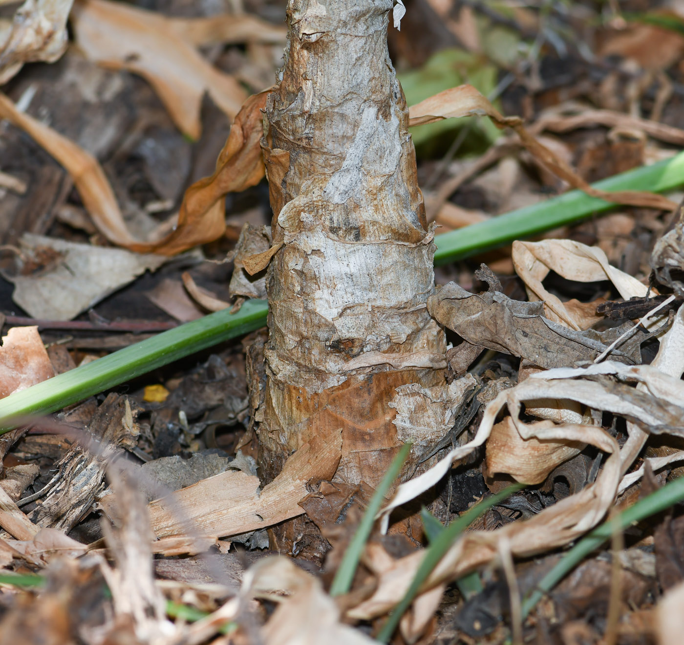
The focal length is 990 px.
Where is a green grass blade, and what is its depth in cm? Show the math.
Location: (367, 526)
Opposite edges: (333, 595), (405, 444)
Span in pixels = sqrt((405 - 333)^2 + (595 - 444)^2) = 167 px
Real span: about 3.6 cm
Distance = focal length * real span / span in pixels = 990 * 3.6 / 167 = 21.3 cm
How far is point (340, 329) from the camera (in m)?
0.26
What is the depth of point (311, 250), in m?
0.26
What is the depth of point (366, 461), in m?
0.27
